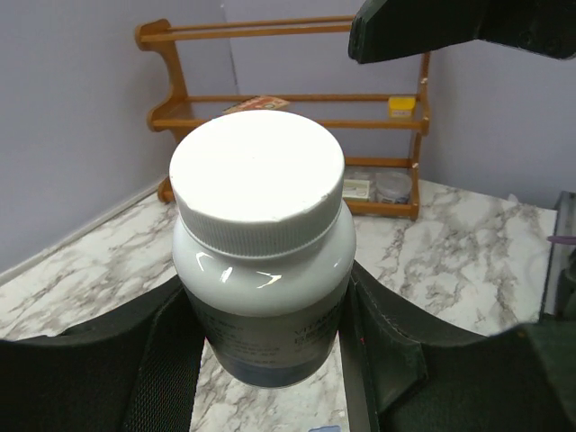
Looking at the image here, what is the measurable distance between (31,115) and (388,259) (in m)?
0.606

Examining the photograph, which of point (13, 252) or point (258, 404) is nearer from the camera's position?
point (258, 404)

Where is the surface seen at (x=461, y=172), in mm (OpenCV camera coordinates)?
(339, -96, 700)

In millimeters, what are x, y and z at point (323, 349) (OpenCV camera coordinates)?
(10, 42, 113)

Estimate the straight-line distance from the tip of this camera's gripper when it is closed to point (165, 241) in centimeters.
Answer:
51.4

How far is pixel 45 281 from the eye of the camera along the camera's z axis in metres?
0.559

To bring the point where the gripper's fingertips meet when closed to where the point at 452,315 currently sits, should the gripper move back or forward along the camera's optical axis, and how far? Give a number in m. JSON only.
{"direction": "forward", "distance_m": 0.298}

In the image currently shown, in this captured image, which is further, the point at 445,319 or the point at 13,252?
the point at 13,252

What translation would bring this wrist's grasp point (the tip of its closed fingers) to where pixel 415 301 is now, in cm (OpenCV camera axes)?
(17.3, 8.9, 32.1)

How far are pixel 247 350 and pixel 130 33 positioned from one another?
0.720 meters

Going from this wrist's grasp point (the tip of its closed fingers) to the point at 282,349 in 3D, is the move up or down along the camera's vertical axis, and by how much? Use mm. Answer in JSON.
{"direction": "down", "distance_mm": 17}

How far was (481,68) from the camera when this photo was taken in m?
0.586

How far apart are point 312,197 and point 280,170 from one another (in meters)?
0.010

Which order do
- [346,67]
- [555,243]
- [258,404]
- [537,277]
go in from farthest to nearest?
1. [346,67]
2. [555,243]
3. [537,277]
4. [258,404]

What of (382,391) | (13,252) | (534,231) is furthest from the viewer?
(13,252)

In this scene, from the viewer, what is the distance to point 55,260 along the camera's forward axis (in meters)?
0.598

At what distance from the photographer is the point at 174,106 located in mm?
706

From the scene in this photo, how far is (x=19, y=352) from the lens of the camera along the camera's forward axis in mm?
42

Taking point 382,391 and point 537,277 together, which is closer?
point 382,391

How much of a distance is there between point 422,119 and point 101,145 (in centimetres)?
57.4

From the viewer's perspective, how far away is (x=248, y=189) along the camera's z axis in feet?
0.234

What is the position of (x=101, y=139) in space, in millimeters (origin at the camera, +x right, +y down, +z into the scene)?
(-357, -154, 658)

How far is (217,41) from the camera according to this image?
0.818 meters

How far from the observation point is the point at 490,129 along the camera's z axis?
24.76 inches

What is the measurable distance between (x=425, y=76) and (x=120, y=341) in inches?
25.24

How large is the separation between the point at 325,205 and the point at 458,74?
0.659 m

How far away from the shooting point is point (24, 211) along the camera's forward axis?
0.592m
